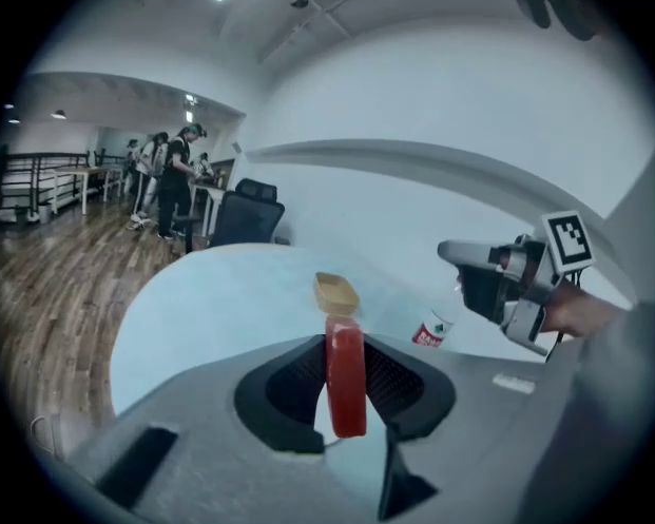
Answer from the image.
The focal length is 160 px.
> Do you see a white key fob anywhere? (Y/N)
N.
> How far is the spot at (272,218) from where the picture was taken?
131.0 cm.
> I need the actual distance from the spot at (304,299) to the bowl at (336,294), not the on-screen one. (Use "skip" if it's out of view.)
11.7 cm.
